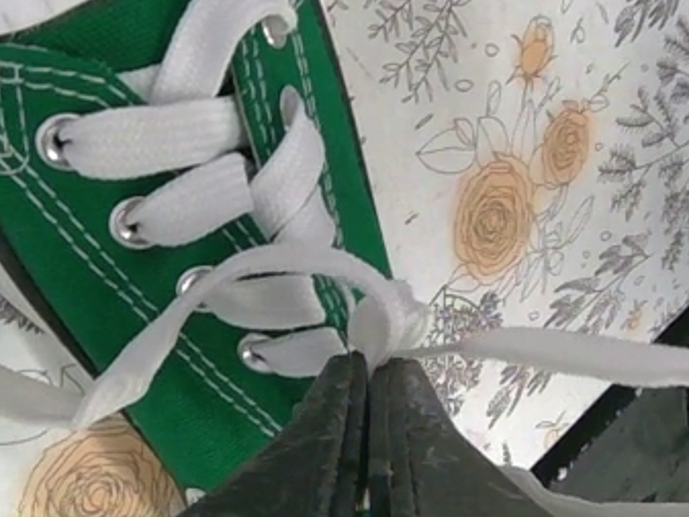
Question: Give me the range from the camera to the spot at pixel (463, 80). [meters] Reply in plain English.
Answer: 0.261 metres or so.

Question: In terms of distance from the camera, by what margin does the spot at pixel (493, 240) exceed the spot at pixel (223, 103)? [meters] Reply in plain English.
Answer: Around 0.134 metres deeper.

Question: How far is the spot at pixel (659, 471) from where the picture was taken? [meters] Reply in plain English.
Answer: 0.402 metres, roughly.

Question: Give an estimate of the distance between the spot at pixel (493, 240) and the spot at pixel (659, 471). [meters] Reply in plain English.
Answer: The distance is about 0.183 metres.

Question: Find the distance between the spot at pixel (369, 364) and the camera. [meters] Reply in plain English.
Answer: The spot at pixel (369, 364) sits about 0.136 metres away.

